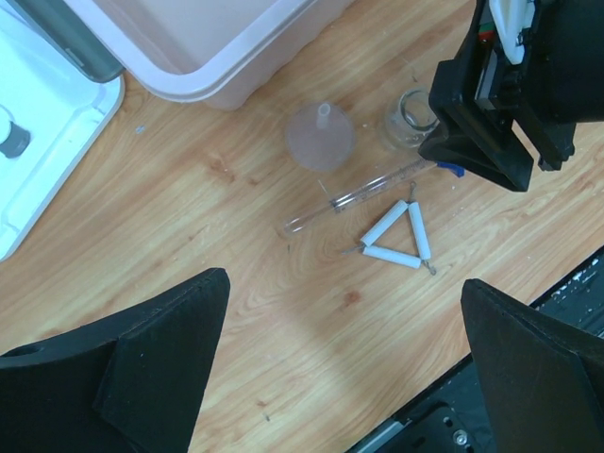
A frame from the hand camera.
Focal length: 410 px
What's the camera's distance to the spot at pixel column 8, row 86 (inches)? 15.1 inches.
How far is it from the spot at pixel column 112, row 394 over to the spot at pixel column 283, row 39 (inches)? 11.0 inches.
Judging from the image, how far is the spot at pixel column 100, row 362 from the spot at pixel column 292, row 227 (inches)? 12.1 inches.
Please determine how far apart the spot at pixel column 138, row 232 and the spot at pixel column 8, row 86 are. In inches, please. 6.6 inches.
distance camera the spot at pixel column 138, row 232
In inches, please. 15.2 inches.
